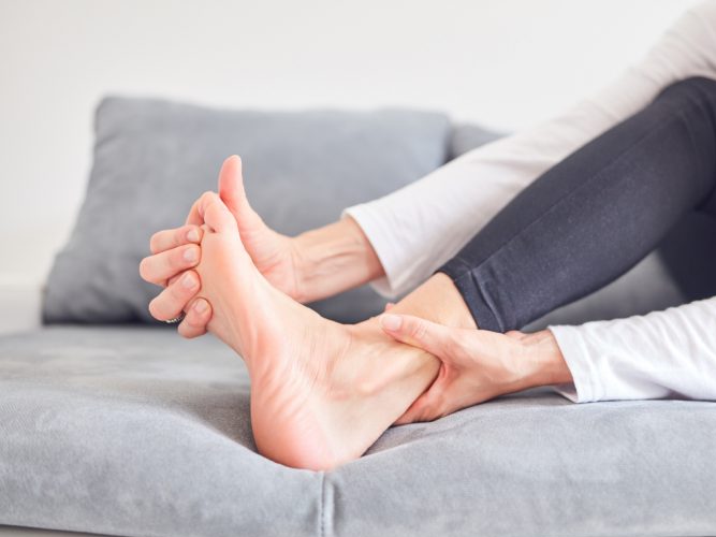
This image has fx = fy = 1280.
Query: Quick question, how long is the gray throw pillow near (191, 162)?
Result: about 0.46 m
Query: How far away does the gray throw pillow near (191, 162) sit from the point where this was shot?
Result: about 1.44 m
